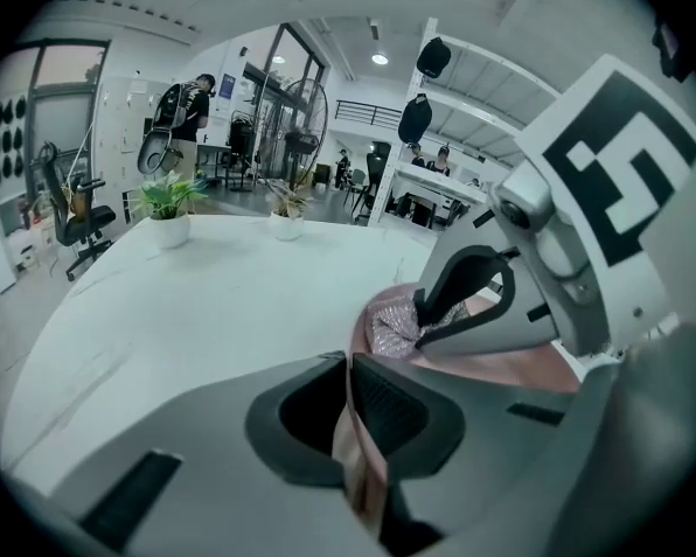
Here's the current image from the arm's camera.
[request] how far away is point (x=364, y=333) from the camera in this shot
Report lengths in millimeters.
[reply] 145
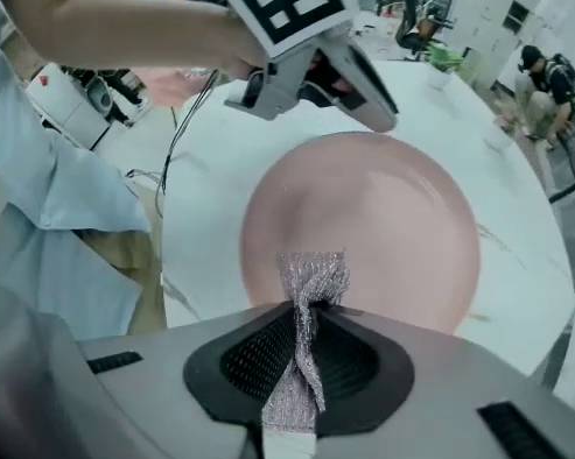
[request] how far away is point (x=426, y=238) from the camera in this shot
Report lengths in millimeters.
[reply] 165
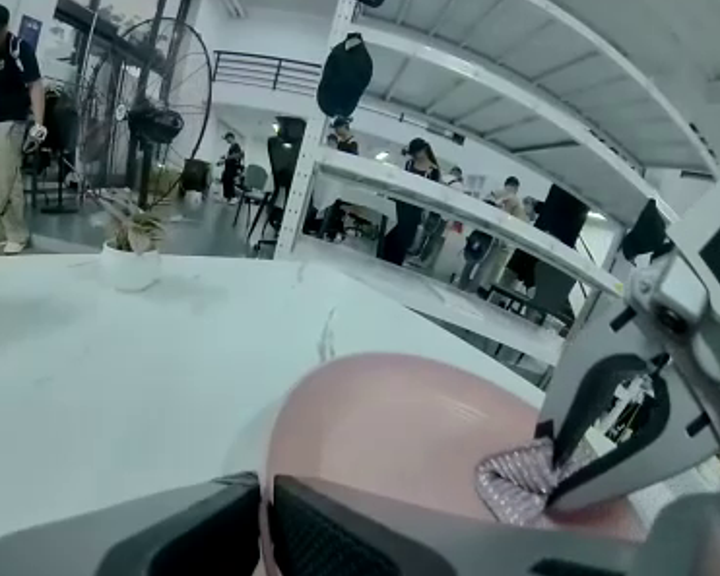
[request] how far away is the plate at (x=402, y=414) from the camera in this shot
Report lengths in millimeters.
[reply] 205
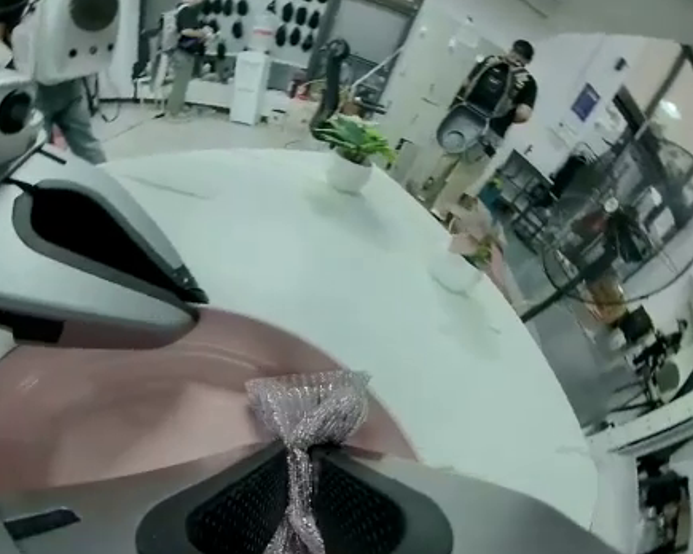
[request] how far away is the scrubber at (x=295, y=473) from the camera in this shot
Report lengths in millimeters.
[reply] 85
